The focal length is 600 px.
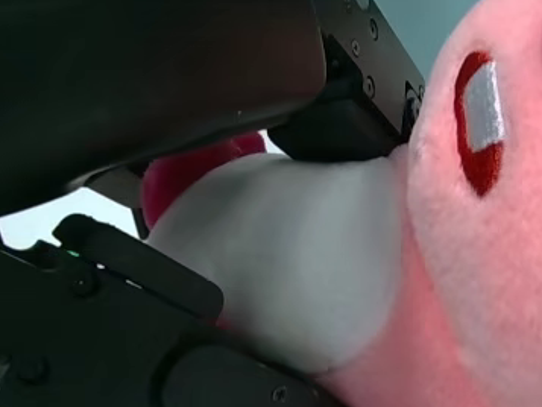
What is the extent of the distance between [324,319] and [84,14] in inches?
2.32

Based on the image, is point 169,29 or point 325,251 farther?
point 325,251

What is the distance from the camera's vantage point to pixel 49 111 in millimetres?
64

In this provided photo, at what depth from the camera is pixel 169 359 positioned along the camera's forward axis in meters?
0.089

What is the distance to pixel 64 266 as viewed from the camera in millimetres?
82

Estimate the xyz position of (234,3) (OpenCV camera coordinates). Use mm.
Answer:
(-4, -24, 76)

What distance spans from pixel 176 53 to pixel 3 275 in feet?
0.115

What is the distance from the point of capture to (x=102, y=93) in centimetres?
6.7

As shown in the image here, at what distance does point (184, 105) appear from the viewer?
73mm

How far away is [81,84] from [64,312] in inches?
1.26

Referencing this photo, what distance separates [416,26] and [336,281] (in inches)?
6.58

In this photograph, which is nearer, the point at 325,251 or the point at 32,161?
the point at 32,161

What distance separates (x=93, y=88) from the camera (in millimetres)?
66

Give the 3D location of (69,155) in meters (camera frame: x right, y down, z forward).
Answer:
(-0.021, -0.005, 0.068)

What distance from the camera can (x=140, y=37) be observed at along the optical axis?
69 mm

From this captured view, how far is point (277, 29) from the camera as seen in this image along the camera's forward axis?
81mm

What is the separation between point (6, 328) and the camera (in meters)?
0.078

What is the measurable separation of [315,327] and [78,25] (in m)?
0.059

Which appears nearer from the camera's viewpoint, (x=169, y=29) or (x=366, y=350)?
(x=169, y=29)

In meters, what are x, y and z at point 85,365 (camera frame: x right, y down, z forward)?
(-0.025, 0.022, 0.083)

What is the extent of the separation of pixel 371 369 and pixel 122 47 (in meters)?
0.064
